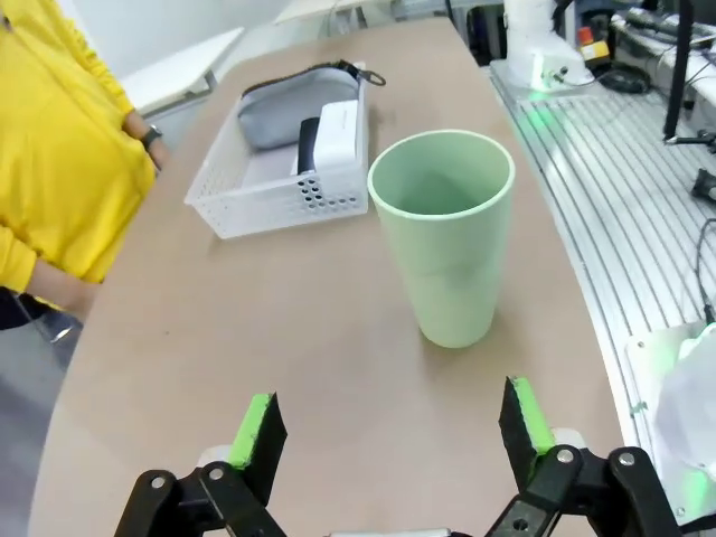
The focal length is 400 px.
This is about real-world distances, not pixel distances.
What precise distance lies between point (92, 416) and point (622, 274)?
0.70m

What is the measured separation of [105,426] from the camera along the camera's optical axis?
0.36 meters

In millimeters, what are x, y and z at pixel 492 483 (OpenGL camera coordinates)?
(92, -141, -259)

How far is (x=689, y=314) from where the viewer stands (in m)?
0.42

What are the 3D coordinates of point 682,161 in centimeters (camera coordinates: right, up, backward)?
(61.0, 24.2, -58.0)

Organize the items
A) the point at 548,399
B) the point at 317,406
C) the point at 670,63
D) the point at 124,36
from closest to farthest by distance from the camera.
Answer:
the point at 548,399 < the point at 317,406 < the point at 670,63 < the point at 124,36

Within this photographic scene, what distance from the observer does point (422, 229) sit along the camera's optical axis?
0.22 metres

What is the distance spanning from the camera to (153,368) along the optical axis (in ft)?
1.29

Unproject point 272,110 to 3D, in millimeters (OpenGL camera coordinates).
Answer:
(-138, 265, -554)

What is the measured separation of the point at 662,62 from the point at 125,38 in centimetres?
270.8

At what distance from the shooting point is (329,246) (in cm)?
44.1

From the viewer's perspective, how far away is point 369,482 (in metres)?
0.28

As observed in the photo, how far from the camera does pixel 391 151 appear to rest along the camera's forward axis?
0.25 meters

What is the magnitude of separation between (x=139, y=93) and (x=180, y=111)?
20.8 cm

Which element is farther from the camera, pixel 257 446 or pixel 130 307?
pixel 130 307

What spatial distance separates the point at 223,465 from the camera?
0.10 metres

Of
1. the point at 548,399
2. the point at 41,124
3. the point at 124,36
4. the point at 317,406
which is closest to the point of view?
the point at 548,399

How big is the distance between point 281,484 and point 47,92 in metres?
0.66

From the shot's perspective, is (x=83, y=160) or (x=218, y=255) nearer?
(x=218, y=255)

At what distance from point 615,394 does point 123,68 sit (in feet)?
8.96

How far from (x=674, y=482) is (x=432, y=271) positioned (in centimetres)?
37.9

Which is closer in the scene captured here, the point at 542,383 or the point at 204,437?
the point at 542,383

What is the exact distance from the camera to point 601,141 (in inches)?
26.07
